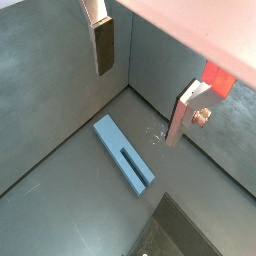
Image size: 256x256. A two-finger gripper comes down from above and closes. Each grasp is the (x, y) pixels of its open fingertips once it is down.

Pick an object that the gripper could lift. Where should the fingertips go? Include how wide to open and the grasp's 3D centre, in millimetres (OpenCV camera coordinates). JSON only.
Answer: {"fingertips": [[109, 164], [132, 142]], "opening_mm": 61, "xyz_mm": [-7, 37, 323]}

